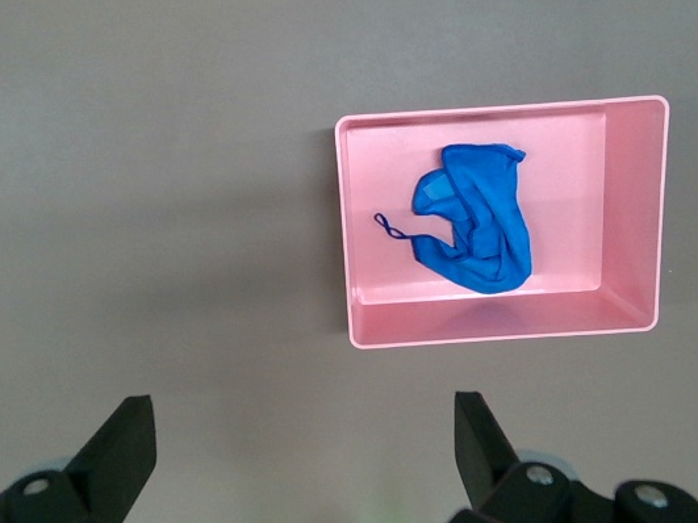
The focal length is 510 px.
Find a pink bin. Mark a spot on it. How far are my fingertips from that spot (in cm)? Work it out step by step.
Where the fingertips would meet: at (304, 402), depth ≈ 16.4 cm
Pink bin: at (593, 166), depth ≈ 59.0 cm
Forward = object depth - fingertip depth = 59.0 - 16.4 = 42.6 cm
Right of the fingertips ≈ 30.8 cm
Down from the fingertips ≈ -12.0 cm
Total distance = sqrt(forward^2 + right^2 + down^2) = sqrt(42.6^2 + 30.8^2 + (-12.0)^2) = 53.9 cm
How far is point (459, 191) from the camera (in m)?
0.569
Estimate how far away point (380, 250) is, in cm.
61.5
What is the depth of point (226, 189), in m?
0.604
